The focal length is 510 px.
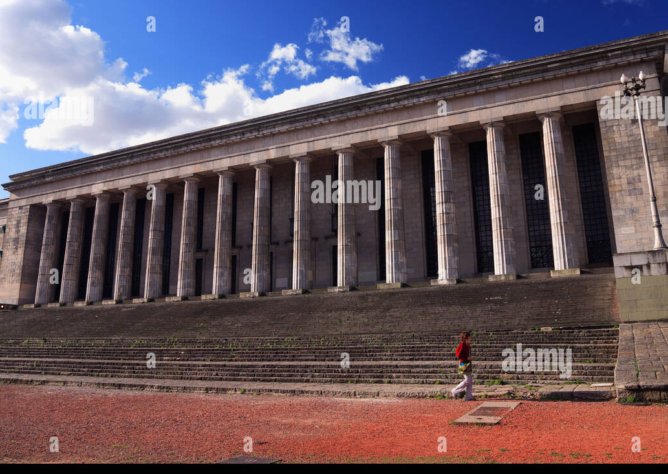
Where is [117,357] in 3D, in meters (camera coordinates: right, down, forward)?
(-8.81, 4.88, 21.29)

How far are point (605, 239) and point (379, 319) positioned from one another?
566 inches

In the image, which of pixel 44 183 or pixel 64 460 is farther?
pixel 44 183

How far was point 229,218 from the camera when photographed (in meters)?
35.6

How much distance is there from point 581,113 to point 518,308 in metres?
14.4

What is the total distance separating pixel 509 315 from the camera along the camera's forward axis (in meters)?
19.6

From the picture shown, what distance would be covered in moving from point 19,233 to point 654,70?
4716cm

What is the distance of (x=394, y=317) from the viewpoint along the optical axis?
72.4 ft

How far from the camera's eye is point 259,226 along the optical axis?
111 ft

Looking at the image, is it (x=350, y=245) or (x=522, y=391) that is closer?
(x=522, y=391)

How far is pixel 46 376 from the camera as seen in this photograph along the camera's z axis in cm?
1928

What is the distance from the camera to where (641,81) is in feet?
58.5

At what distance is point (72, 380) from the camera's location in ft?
59.3

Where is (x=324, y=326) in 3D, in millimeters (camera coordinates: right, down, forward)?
(-417, 3934, 22694)

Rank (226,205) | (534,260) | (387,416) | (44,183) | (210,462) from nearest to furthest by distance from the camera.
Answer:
(210,462) → (387,416) → (534,260) → (226,205) → (44,183)

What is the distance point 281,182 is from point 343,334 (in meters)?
18.8

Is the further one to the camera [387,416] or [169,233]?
[169,233]

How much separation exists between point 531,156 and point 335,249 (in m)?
13.8

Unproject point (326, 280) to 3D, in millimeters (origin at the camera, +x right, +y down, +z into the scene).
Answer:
(-467, 2951, 34770)

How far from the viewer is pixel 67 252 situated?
135 feet

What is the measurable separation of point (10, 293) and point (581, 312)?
43.0 meters

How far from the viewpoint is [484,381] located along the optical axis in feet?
44.9

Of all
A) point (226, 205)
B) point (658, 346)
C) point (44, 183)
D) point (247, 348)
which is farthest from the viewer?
point (44, 183)
